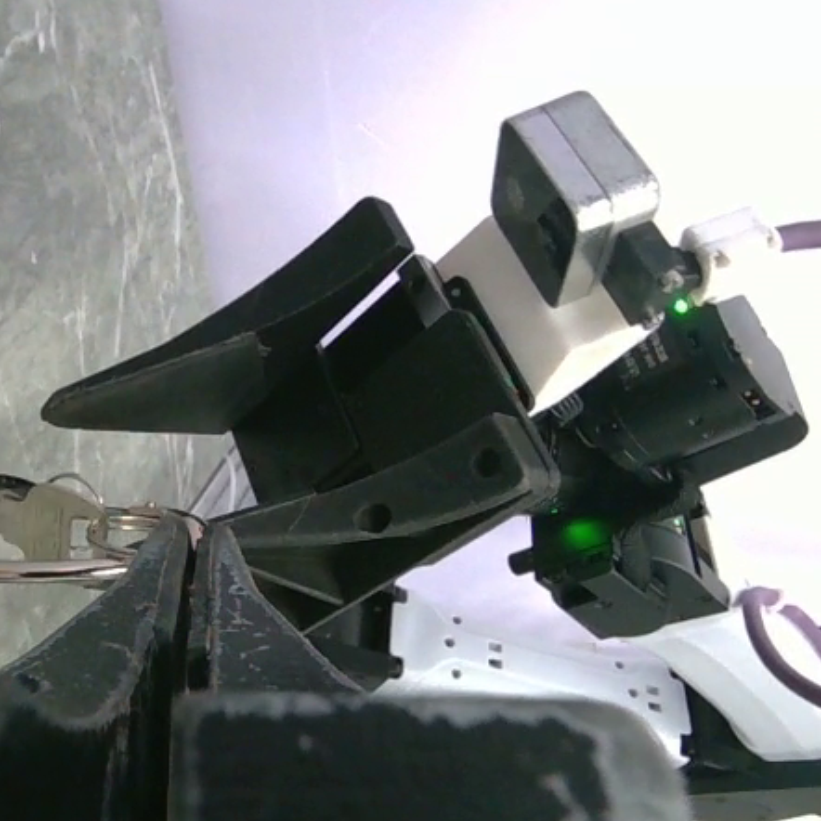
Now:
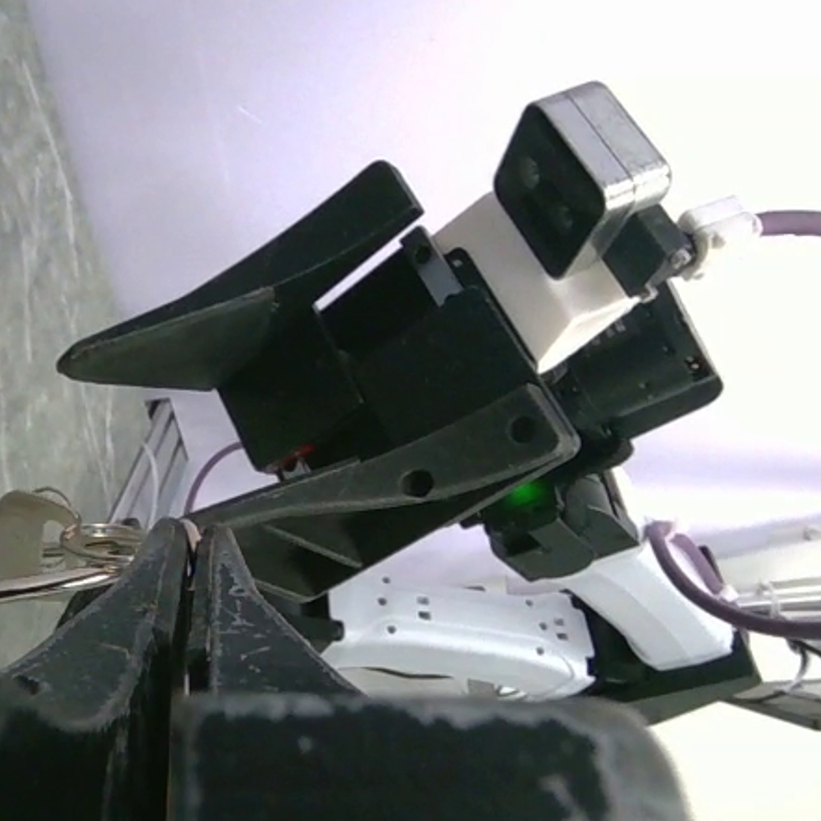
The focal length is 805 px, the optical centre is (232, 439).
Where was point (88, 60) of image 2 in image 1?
[215, 69]
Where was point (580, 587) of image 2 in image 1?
[668, 654]
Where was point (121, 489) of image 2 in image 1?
[197, 495]
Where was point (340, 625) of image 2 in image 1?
[400, 661]
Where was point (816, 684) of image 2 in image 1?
out of view
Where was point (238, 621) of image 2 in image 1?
on the gripper
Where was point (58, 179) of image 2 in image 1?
[170, 181]
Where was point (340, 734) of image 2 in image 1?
on the gripper
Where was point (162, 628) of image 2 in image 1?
on the gripper
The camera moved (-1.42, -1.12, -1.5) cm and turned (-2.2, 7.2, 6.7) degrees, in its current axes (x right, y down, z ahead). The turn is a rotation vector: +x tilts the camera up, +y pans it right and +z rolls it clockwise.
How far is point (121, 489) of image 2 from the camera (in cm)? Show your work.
In image 1: (197, 495)
Lens distortion: small
Corrected for the turn = (197, 495) rotated by (2.2, -7.2, -6.7) degrees = (100, 474)
Disparity in x = 100 − 121 = -21 px
Pixels from centre = 100 − 232 = -132 px
Depth = (focal length × move right − pixels from centre × move ahead) ÷ disparity = (805 × (-1.42) − (-132) × (-1.5)) ÷ (-21) = (-1143.1 − 198) ÷ (-21) = -1341.1 ÷ (-21) = 63.9 cm
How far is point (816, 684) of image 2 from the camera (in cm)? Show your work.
In image 1: out of view, so can't triangulate
Estimated depth ≈ 71.1 cm
